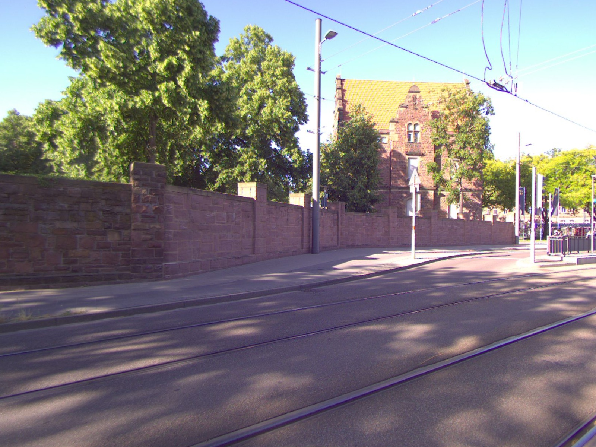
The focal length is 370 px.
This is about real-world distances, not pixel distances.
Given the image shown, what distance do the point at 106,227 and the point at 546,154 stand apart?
211ft

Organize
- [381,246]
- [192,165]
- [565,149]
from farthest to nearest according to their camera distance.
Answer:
[565,149] → [192,165] → [381,246]

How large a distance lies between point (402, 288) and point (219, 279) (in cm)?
456

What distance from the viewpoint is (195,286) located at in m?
8.15

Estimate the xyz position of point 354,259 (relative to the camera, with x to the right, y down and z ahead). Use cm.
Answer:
(221, 135, 1420)

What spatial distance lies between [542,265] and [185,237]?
13.6 metres

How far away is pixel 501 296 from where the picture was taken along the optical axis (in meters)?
7.95

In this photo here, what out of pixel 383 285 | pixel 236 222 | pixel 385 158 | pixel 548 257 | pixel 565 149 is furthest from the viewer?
pixel 565 149

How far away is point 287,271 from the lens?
422 inches

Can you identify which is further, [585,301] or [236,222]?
[236,222]

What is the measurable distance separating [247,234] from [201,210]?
8.12 feet

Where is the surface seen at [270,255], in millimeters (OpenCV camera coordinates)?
(-1019, 1173, 14084)

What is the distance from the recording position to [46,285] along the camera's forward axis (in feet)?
26.8

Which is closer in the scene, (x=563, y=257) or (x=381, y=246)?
(x=563, y=257)

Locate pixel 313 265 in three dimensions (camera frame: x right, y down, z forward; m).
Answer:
(0.51, 1.34, 12.03)

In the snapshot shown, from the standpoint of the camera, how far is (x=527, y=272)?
1221cm

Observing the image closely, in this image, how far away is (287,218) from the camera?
15.6 metres

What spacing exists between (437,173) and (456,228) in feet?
35.8

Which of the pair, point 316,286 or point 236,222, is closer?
point 316,286

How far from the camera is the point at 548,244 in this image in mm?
17837

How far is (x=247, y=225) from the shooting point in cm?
1279

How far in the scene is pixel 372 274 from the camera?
37.0 ft

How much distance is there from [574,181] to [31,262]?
56600 millimetres
